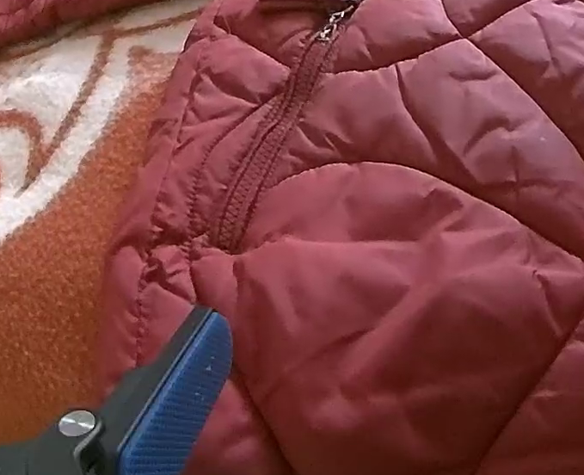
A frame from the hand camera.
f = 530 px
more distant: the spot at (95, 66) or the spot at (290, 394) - the spot at (95, 66)
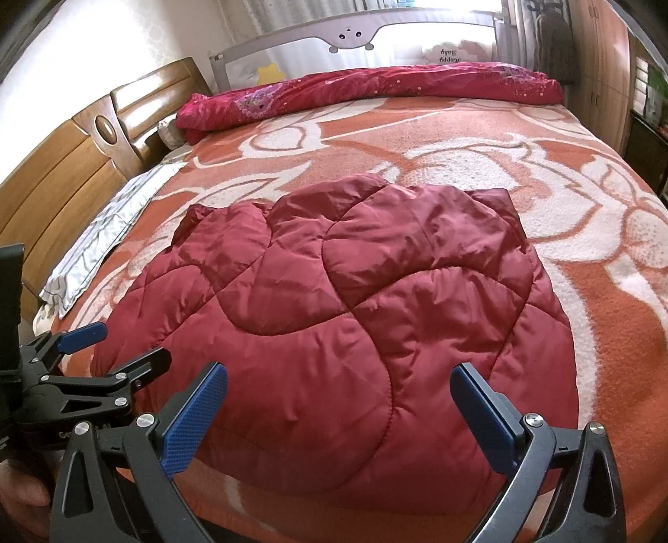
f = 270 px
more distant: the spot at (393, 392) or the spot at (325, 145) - the spot at (325, 145)
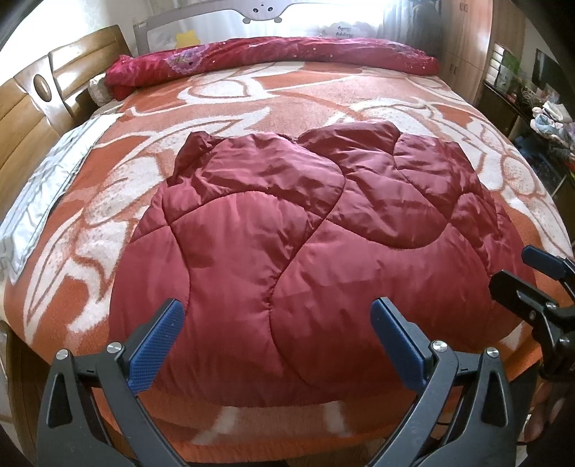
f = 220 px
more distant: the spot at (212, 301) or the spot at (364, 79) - the spot at (364, 79)
